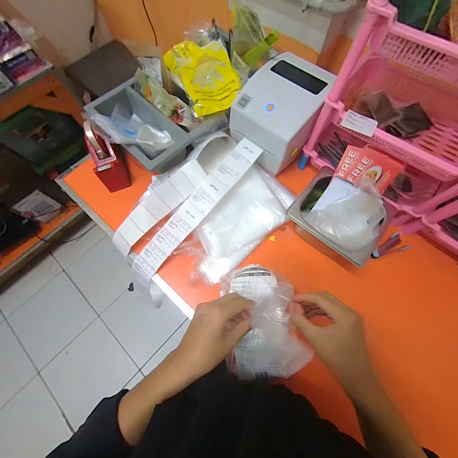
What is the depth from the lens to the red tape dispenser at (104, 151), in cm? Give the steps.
Edge pixels: (88, 120), (110, 192)
Physical span across the view: about 19.0 cm
Span in the image = sqrt((110 - 88)^2 + (192 - 120)^2) = 75 px
Focal length: about 210 px
Depth = focal length * physical span / span in the image = 210 * 19.0 / 75 = 53.2 cm
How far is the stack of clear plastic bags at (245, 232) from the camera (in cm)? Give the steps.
Edge pixels: (280, 183), (197, 274)
Physical span across the view: about 29.8 cm
Span in the image = sqrt((280 - 197)^2 + (274 - 183)^2) = 123 px
Depth = focal length * physical span / span in the image = 210 * 29.8 / 123 = 50.9 cm
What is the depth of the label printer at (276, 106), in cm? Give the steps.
Edge pixels: (310, 62), (257, 162)
Physical span across the view: about 27.8 cm
Span in the image = sqrt((310 - 257)^2 + (162 - 62)^2) = 113 px
Depth = focal length * physical span / span in the image = 210 * 27.8 / 113 = 51.7 cm
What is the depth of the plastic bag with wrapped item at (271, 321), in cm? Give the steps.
Edge pixels: (255, 264), (255, 378)
Physical span across the view: about 18.8 cm
Span in the image = 378 - 264 = 114 px
Depth = focal length * physical span / span in the image = 210 * 18.8 / 114 = 34.6 cm
